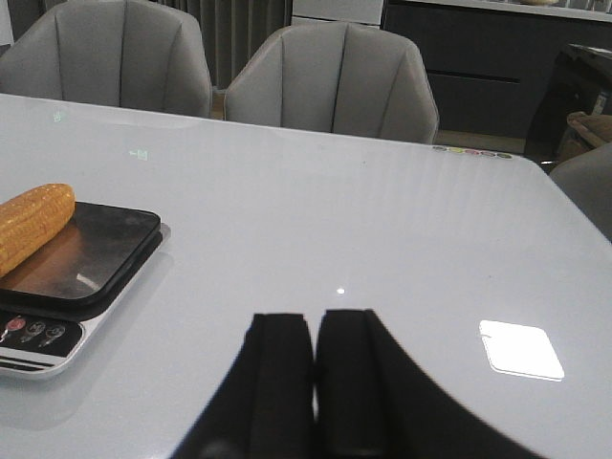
Question: Could you figure out which of the spot at x=259, y=189 and the spot at x=133, y=218 is farther away?
Answer: the spot at x=259, y=189

Question: Which of these is closer to the viewer: the spot at x=234, y=143 or the spot at x=198, y=169?
Answer: the spot at x=198, y=169

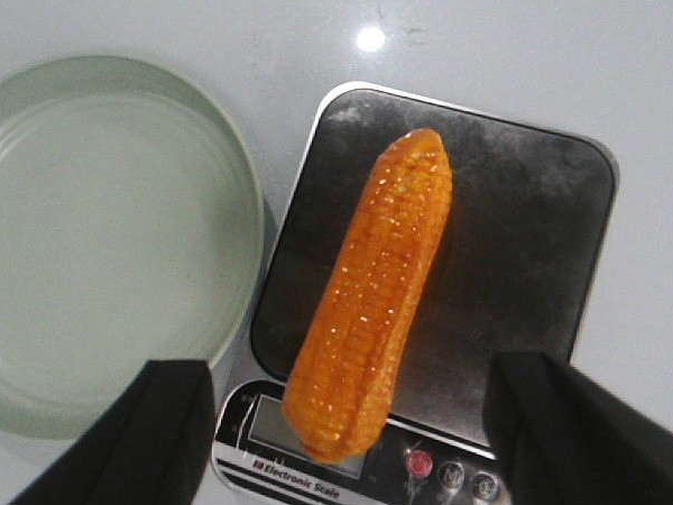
Question: Could you figure out which of the spot at x=134, y=57 and the spot at x=575, y=214 is farther away?
Answer: the spot at x=134, y=57

Question: Which of these is closer to the viewer: the spot at x=273, y=194 or the spot at x=388, y=420?
Answer: the spot at x=388, y=420

